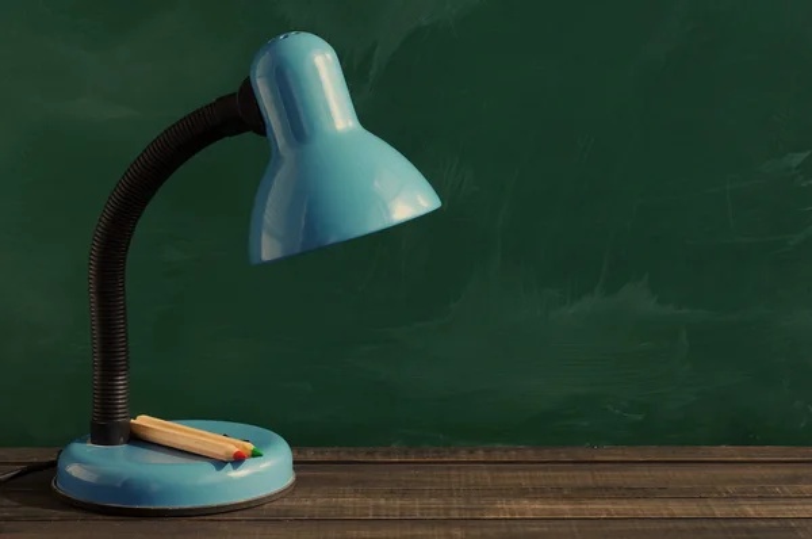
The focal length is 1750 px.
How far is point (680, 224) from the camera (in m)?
1.319
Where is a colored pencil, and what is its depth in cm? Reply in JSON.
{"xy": [206, 434], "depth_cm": 117.8}
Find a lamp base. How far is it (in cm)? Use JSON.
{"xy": [175, 474], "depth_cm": 112.5}
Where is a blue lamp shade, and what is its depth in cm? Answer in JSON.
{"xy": [322, 157], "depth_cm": 105.5}
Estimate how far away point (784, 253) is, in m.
1.323
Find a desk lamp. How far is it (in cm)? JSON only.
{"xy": [284, 224], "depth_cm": 104.4}
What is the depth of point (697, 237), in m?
1.319
